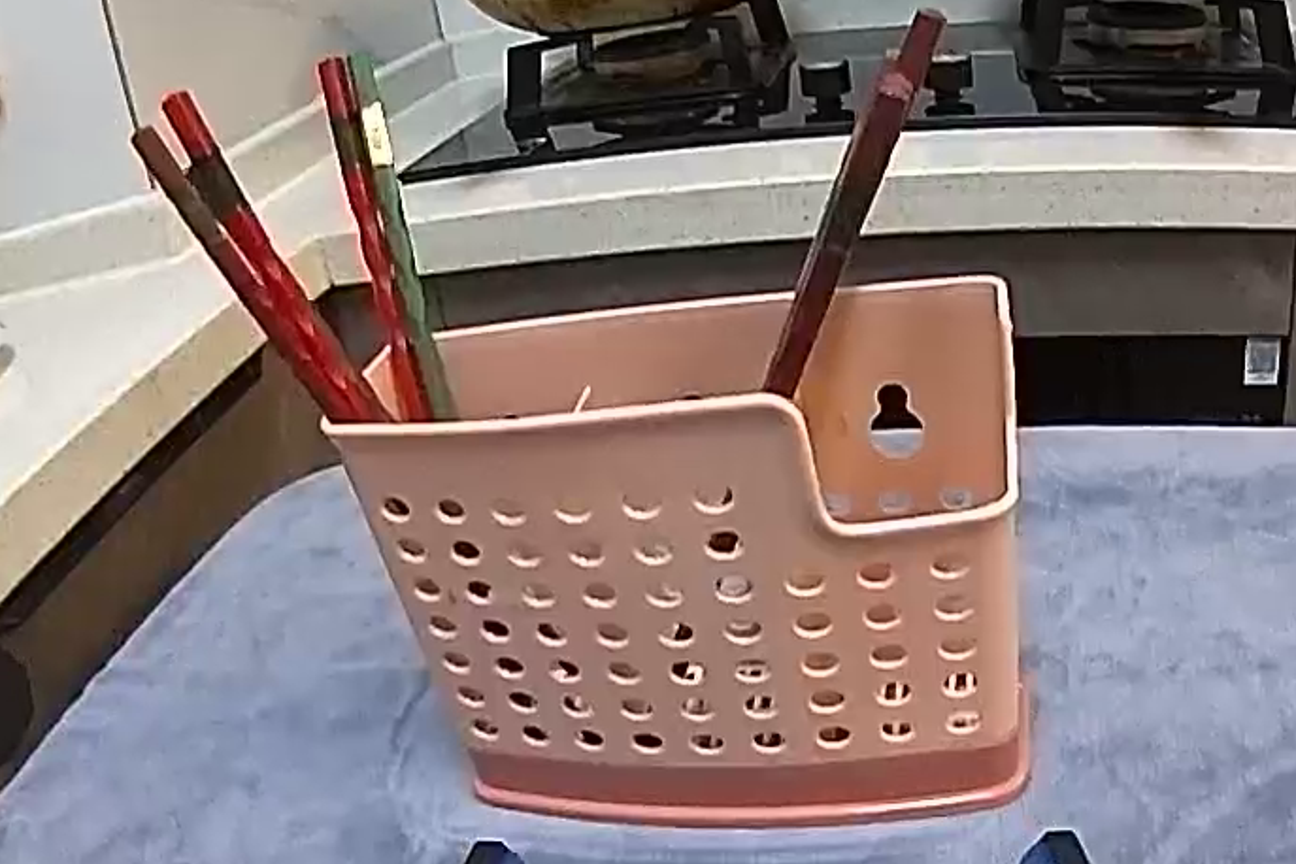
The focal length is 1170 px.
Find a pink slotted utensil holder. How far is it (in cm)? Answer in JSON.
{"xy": [687, 595], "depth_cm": 31.2}
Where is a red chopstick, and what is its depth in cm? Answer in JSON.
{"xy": [885, 110], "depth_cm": 23.2}
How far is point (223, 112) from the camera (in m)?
0.853
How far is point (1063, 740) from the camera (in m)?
0.367
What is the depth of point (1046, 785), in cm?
35.1
